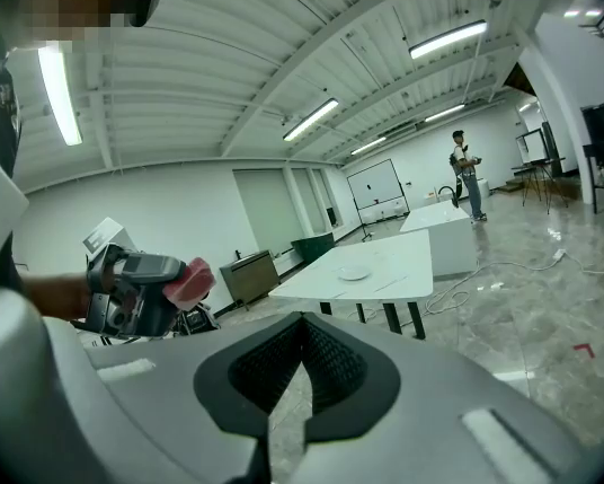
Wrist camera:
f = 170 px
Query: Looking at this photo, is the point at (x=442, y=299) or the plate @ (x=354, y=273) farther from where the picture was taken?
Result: point at (x=442, y=299)
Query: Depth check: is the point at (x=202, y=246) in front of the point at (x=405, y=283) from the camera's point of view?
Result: No.
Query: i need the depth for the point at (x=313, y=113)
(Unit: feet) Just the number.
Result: 7.7
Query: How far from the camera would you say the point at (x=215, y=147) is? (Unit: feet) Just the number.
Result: 9.6
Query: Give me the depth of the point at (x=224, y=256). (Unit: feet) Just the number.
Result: 10.0
